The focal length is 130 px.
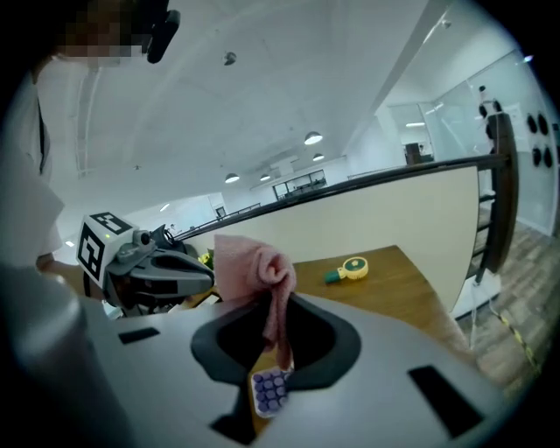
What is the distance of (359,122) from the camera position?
8.621ft

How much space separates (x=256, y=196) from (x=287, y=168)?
213.6 centimetres

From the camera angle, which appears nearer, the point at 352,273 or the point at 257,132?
the point at 352,273

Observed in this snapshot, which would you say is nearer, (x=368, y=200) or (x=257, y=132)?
(x=368, y=200)

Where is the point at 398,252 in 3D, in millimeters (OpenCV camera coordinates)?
(444, 98, 397)

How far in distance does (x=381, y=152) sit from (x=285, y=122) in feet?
9.230

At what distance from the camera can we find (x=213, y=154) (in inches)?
154.04

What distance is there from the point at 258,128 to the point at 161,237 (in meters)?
3.965

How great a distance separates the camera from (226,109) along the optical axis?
234.9cm

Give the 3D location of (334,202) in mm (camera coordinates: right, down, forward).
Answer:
(207, -92, 484)

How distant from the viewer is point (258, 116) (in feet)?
9.498

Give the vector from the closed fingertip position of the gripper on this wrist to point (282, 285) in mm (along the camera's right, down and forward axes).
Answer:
(8, -7, -9)

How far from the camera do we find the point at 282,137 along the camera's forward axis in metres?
4.136

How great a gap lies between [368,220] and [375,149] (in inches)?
145.96

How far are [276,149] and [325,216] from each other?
5274 millimetres

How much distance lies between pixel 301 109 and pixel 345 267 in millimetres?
4232

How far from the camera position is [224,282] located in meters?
0.105

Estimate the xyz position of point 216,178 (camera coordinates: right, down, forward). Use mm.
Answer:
(-2775, -2046, 5173)

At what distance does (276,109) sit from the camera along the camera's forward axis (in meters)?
2.784

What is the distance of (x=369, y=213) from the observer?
451mm

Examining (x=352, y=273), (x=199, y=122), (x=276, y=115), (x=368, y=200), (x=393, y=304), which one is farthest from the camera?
(x=276, y=115)

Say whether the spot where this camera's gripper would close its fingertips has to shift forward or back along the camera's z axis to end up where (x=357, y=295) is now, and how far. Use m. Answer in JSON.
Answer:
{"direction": "forward", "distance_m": 0.214}

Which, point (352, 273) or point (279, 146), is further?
point (279, 146)

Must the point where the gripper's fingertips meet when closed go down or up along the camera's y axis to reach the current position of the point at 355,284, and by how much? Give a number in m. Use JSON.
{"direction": "down", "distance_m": 0.129}

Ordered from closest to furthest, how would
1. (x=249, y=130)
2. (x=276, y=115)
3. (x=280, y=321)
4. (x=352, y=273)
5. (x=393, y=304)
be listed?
(x=280, y=321) < (x=393, y=304) < (x=352, y=273) < (x=276, y=115) < (x=249, y=130)

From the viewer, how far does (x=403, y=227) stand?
41.8 cm

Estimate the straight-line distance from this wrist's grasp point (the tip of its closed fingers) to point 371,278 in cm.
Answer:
39.8
